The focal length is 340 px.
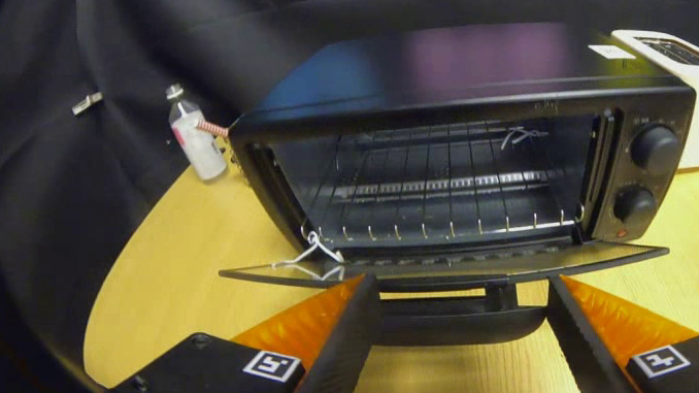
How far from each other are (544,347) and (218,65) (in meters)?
0.799

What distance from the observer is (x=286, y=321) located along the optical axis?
0.118m

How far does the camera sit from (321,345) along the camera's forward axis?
0.335 ft

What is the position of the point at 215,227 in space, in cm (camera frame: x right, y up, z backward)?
(-18.6, -5.3, -43.8)

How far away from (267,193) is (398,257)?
12.1cm

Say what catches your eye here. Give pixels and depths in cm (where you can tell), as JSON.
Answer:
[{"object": "door handle", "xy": [461, 321]}, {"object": "toaster oven", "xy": [461, 166]}, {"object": "small bottle", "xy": [195, 135], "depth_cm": 48.2}]

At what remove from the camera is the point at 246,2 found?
0.598 meters

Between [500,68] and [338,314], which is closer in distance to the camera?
[338,314]

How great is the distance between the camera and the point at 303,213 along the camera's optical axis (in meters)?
0.286

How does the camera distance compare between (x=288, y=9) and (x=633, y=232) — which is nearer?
(x=633, y=232)

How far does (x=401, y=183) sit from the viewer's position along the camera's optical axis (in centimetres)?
34.8

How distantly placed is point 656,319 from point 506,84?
0.556ft

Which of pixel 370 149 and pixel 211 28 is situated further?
pixel 211 28

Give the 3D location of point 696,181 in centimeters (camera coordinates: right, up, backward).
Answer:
(40.2, 0.1, -24.3)

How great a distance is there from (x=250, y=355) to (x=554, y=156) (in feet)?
1.046

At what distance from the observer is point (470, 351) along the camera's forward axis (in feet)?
0.734

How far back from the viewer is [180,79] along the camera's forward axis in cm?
70.3

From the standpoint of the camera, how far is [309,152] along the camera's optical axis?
1.005 feet
